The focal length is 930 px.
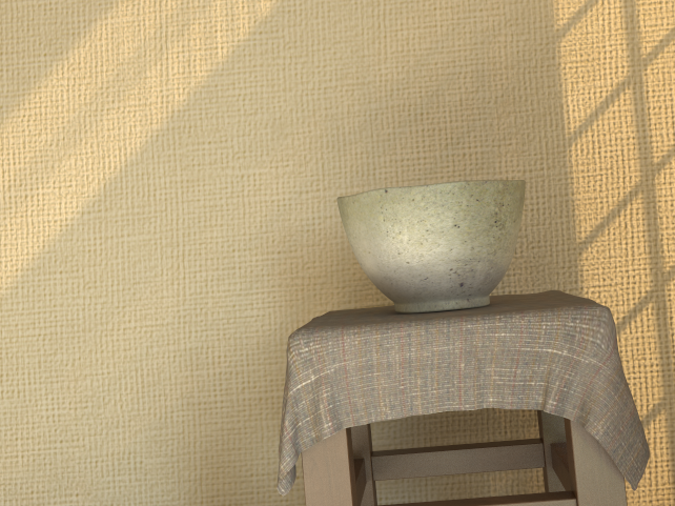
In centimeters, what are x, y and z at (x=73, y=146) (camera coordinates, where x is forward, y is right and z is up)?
(225, -63, 26)

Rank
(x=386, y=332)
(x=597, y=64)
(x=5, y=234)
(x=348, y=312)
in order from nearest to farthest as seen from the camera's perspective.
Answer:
(x=386, y=332)
(x=348, y=312)
(x=597, y=64)
(x=5, y=234)

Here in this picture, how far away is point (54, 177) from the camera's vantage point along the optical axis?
226 cm

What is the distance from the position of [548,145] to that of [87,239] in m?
1.11

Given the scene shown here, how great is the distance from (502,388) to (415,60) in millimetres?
955

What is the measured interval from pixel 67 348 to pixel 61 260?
210 millimetres

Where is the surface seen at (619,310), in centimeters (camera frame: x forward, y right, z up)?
(213, 65, -13)

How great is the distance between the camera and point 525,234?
7.05 feet

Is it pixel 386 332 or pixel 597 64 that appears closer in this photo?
pixel 386 332

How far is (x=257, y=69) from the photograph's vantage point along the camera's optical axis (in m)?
2.21

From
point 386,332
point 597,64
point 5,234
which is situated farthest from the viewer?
point 5,234

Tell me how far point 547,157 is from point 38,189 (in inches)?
47.7

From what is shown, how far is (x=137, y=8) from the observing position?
2.24m

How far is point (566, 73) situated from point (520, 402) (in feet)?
3.12

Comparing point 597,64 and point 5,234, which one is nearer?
point 597,64

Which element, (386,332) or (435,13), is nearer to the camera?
(386,332)

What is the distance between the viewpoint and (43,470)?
2.26 m

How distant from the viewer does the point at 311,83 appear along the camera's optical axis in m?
2.20

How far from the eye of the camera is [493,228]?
1.63m

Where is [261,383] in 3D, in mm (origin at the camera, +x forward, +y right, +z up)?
(2210, -177, -304)

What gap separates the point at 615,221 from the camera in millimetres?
2129

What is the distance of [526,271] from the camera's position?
2.15 meters

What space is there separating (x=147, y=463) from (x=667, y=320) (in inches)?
49.3
